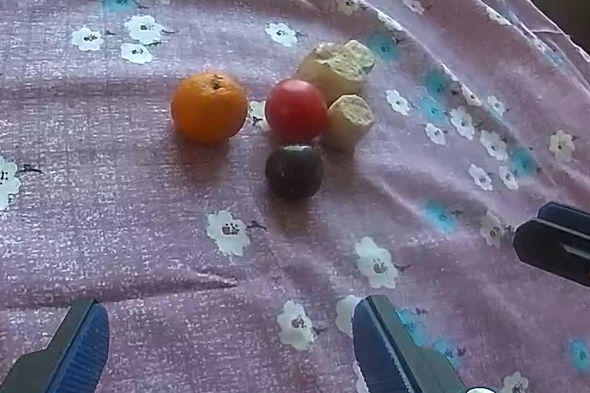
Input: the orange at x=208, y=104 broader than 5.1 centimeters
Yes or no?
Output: no
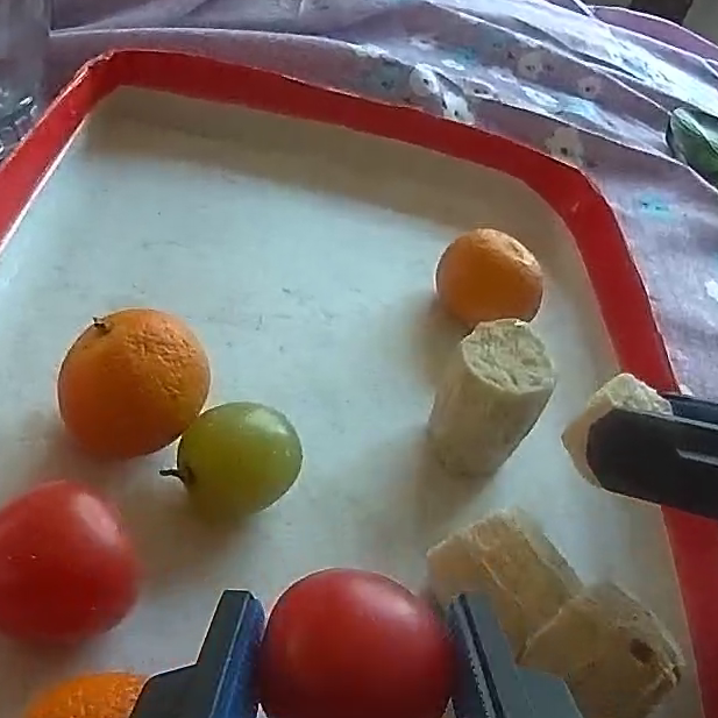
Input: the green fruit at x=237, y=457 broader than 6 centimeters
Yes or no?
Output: no
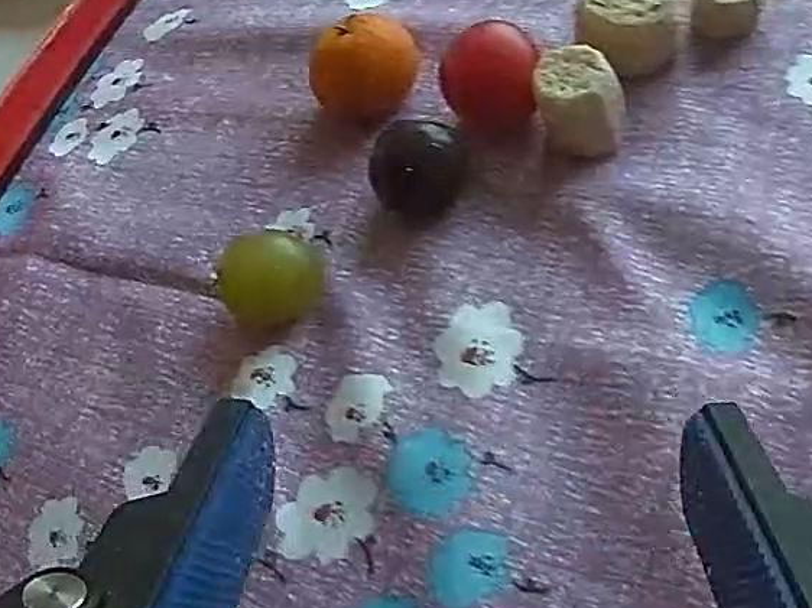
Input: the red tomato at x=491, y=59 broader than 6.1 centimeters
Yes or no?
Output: no
